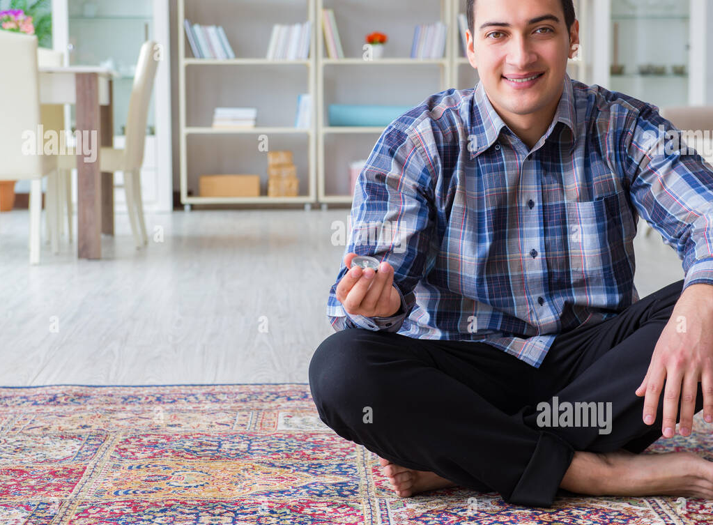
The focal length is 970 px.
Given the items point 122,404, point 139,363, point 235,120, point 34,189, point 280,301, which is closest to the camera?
point 122,404

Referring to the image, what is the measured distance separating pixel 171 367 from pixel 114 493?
2.62ft

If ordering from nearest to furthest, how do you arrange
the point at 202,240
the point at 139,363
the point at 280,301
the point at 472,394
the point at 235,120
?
the point at 472,394 → the point at 139,363 → the point at 280,301 → the point at 202,240 → the point at 235,120

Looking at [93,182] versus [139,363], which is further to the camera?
[93,182]

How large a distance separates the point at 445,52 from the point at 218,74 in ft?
4.70

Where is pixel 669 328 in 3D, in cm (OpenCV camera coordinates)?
(37, 8, 114)

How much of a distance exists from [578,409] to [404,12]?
5.21 m

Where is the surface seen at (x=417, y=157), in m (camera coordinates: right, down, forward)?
(0.08, -0.14, 1.31)

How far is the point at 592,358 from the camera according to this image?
1.31 meters

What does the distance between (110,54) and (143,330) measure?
379 centimetres

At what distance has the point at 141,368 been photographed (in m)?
2.10

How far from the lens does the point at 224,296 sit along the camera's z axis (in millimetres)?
3013

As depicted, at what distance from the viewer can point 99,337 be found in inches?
95.0

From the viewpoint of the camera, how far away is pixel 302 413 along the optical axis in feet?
5.73

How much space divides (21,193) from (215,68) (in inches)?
56.3

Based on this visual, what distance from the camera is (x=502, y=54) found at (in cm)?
128

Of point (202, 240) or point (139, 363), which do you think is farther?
point (202, 240)

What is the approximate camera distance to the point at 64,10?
5.74 m

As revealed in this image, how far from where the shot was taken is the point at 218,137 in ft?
20.4

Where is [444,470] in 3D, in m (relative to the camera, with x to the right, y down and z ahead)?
(0.11, 0.27, 1.25)

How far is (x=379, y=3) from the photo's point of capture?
6.13m

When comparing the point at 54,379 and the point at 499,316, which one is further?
the point at 54,379

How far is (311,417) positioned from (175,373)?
0.46 metres
